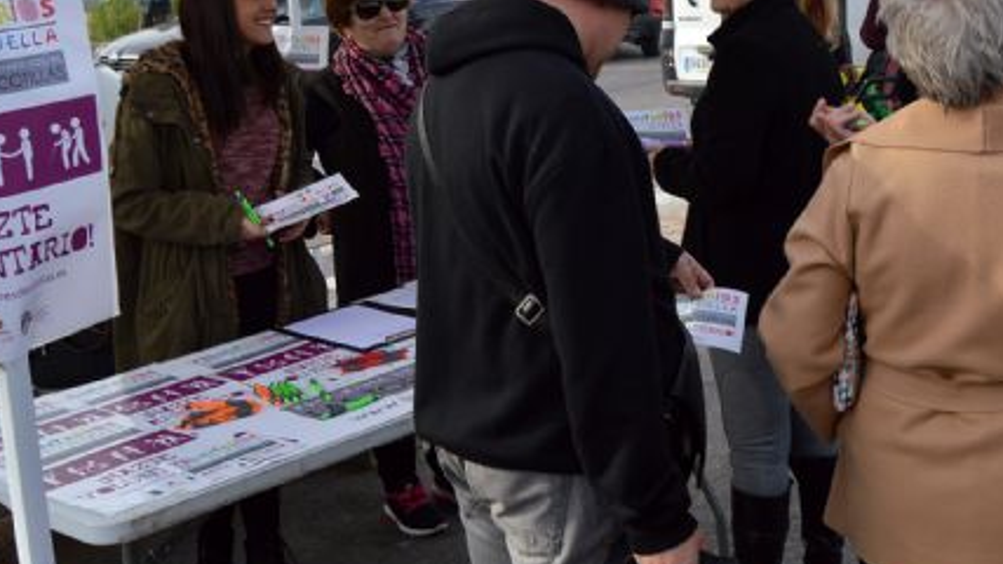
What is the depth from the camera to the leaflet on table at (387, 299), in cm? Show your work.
Opposite edges: (365, 303), (417, 283)
Real size across the line of sight ~ 16.7 cm
Size in pixels = sqrt((417 - 365)**2 + (303 - 283)**2) = 56 px
Focal length ~ 1350 px
Depth = focal length * real size / size in pixels = 1350 * 16.7 / 56 = 402.6 cm
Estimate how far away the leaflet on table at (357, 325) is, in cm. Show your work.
Opposite edges: (286, 328), (414, 318)
Real size across the line of sight ~ 36.1 cm
Size in pixels = sqrt((414 - 286)**2 + (328 - 318)**2) = 128 px
Depth = focal length * real size / size in pixels = 1350 * 36.1 / 128 = 380.7 cm
